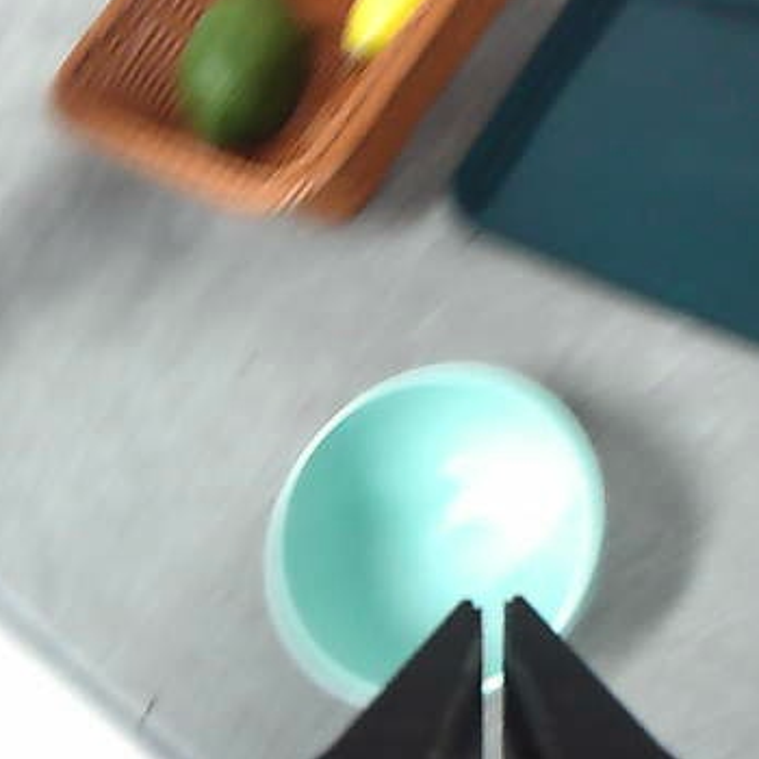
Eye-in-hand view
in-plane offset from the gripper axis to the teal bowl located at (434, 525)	Left 0.022 m / down 0.118 m.
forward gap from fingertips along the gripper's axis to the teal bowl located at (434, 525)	0.241 m.
